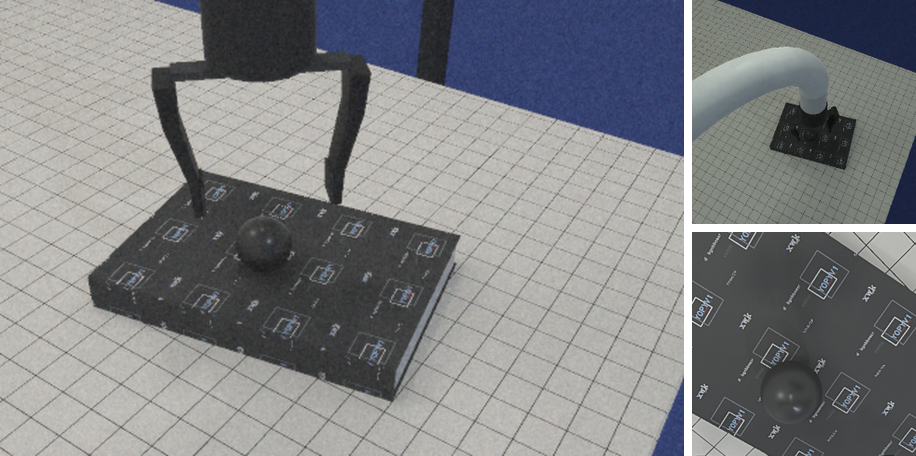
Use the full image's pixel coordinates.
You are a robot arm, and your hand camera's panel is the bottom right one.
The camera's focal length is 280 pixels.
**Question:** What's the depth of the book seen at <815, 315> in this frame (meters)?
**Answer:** 0.192

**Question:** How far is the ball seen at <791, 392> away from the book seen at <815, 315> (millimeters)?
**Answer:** 57

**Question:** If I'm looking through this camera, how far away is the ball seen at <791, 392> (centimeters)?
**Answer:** 16.4

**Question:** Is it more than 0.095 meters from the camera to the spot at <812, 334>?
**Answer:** Yes.

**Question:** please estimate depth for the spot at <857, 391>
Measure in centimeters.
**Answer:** 20.8

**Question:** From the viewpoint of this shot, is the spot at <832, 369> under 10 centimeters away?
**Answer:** No.

